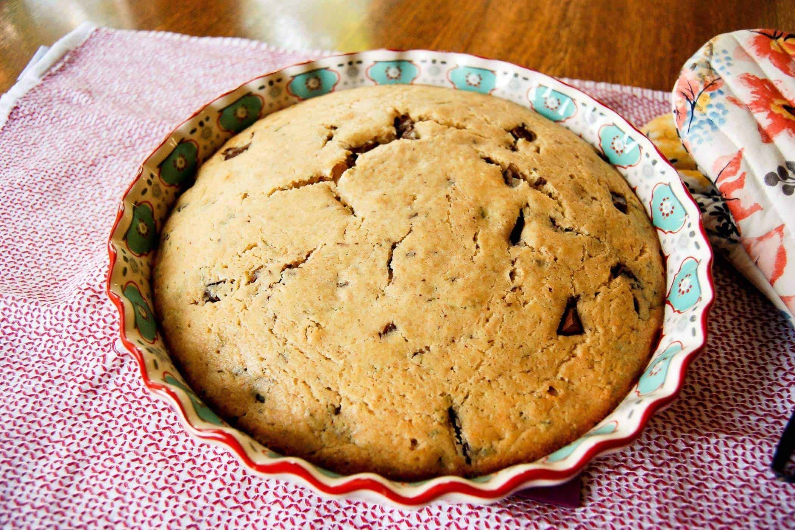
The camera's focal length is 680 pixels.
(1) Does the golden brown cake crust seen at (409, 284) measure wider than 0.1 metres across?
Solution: Yes
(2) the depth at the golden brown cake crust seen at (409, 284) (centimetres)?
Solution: About 26.6 centimetres
